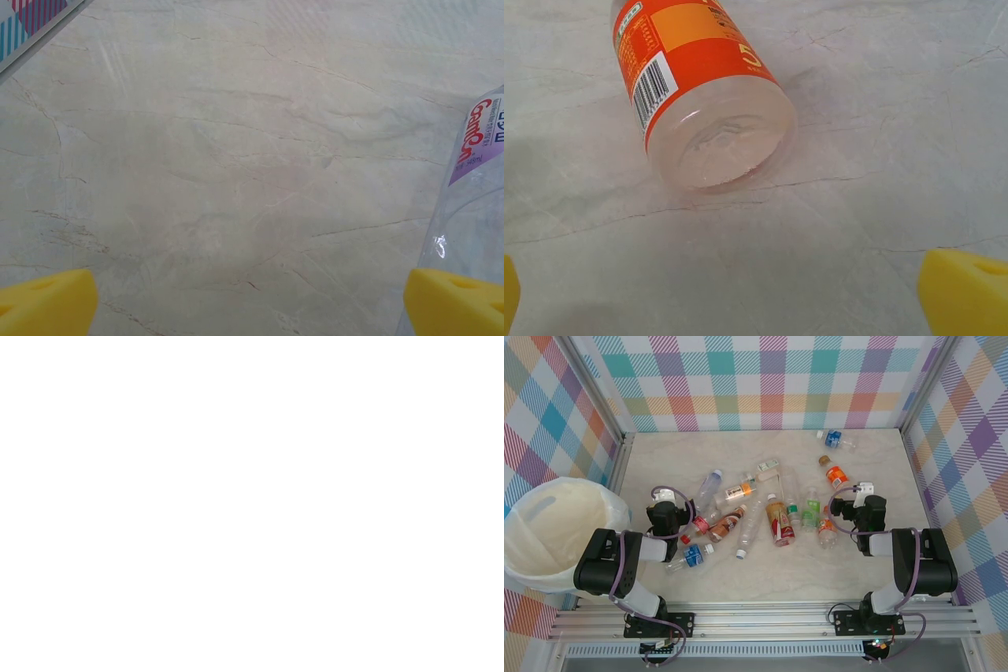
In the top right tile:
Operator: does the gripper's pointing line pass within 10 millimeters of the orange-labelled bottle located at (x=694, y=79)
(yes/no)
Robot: no
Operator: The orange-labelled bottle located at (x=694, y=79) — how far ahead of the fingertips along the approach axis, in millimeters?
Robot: about 61 millimeters
